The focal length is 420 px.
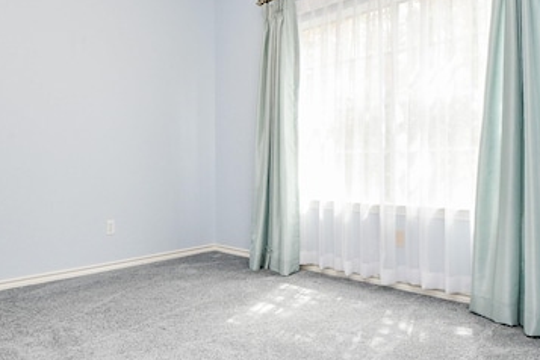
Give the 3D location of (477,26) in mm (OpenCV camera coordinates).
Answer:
(1166, -885, 2492)

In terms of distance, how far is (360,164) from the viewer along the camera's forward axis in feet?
9.77

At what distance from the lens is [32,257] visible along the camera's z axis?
2.73 m

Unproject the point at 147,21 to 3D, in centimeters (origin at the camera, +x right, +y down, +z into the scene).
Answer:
(-106, -136, 342)

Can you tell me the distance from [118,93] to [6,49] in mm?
867

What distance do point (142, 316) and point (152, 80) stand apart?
2.06m

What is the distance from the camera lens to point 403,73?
2.76m

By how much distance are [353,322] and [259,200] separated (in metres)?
1.36

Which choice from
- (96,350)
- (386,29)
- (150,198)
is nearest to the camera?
(96,350)

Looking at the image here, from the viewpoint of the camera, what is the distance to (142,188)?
3.43 metres

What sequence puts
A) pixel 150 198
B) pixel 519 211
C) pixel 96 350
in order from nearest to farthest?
pixel 96 350, pixel 519 211, pixel 150 198

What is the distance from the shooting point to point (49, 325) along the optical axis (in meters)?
2.03

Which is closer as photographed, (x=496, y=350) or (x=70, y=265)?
(x=496, y=350)

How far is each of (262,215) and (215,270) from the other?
567mm

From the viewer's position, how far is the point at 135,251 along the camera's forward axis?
11.1 feet

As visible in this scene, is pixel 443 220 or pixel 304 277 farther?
pixel 304 277

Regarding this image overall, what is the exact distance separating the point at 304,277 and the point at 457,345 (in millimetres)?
1275

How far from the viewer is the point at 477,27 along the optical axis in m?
2.49

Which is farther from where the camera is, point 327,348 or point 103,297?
point 103,297

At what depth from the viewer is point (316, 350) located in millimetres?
1912

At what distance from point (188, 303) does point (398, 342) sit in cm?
117

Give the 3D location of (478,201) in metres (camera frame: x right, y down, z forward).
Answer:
(1.10, 0.11, 2.39)

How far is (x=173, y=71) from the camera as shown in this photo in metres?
3.64
